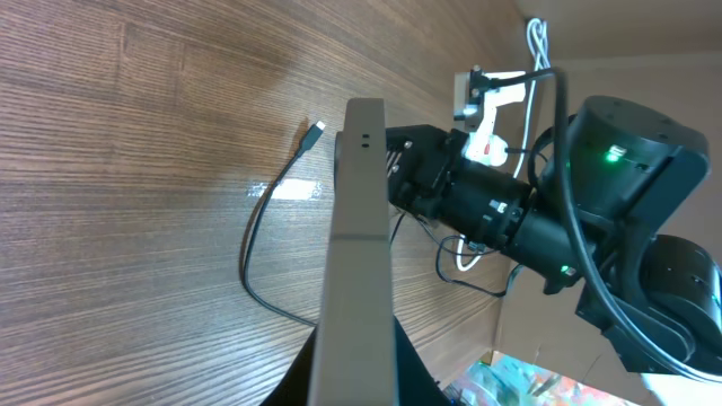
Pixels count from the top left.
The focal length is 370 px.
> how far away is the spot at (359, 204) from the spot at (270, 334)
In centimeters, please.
30.8 cm.
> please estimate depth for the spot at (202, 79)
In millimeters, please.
264 mm.
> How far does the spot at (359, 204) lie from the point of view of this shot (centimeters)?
9.4 cm.
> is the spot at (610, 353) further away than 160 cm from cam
No.
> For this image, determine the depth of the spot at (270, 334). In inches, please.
14.1 in.
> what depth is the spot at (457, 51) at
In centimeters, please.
54.8 cm.
